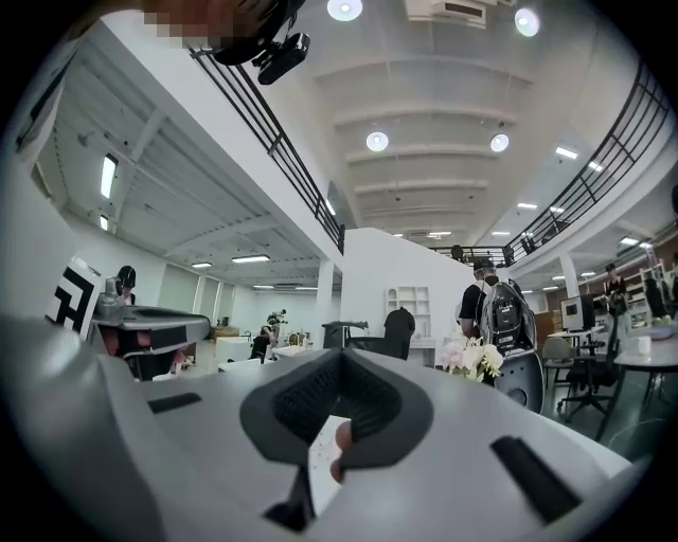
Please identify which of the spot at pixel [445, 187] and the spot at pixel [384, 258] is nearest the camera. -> The spot at pixel [384, 258] is in front.
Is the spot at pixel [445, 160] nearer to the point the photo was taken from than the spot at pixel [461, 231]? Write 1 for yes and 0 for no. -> 1
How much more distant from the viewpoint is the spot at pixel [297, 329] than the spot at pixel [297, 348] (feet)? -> By about 12.1 ft.
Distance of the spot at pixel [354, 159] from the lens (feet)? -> The camera is 16.6 ft from the spot at pixel [354, 159].
